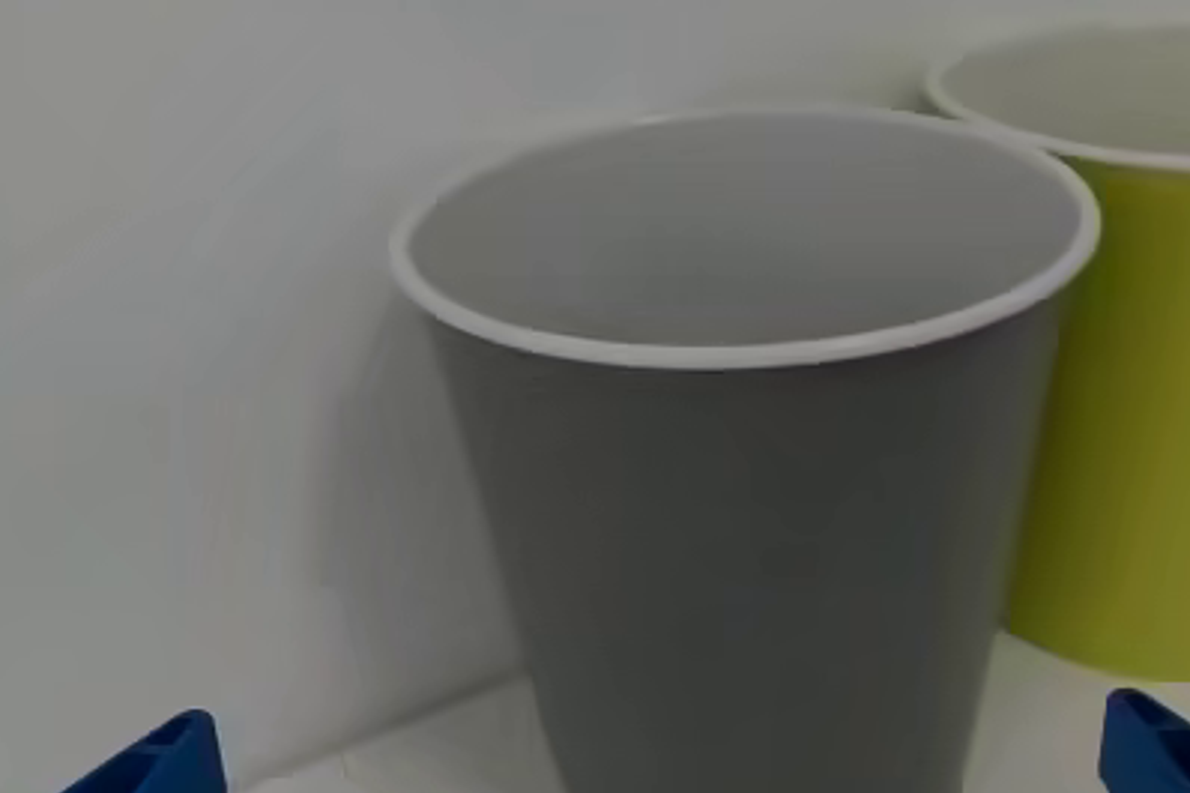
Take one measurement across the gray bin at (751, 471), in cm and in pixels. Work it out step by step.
Actual size ≈ 16.5 cm
Opposite edges: (508, 585), (1039, 411)
Apparent size = sqrt((1039 - 508)^2 + (585 - 411)^2) = 559 px
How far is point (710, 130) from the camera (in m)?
0.440
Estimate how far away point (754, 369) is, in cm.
26.7
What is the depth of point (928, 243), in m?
0.413
